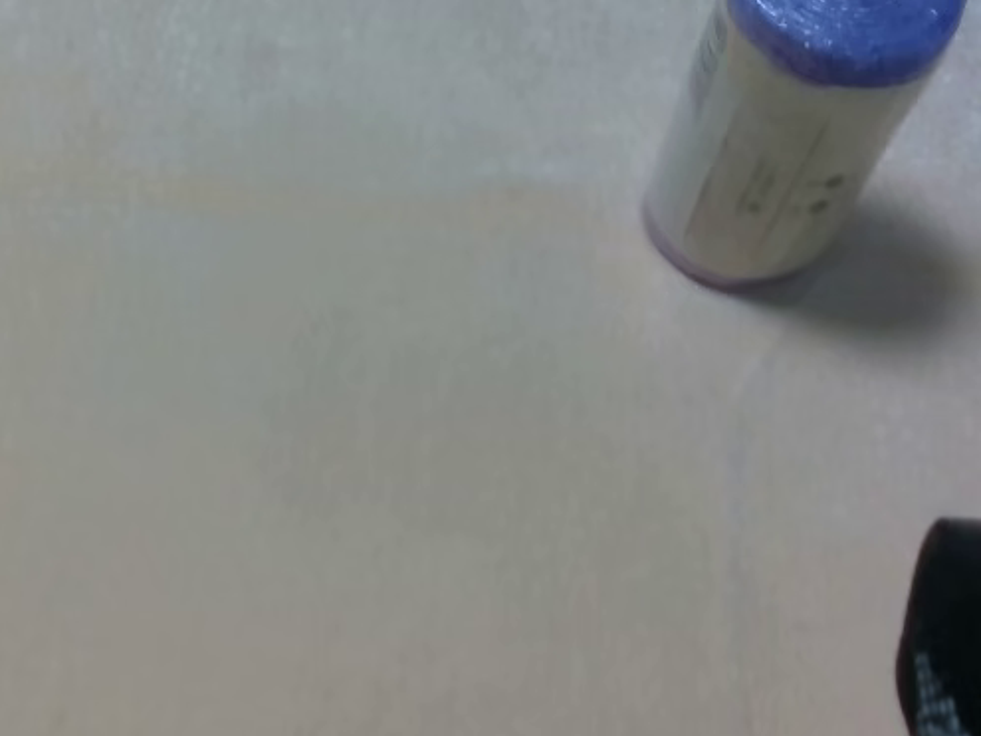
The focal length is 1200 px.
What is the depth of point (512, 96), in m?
0.453
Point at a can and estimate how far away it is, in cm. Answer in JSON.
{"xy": [805, 88], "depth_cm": 32.9}
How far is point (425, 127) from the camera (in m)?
0.442
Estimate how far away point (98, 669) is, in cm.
32.4
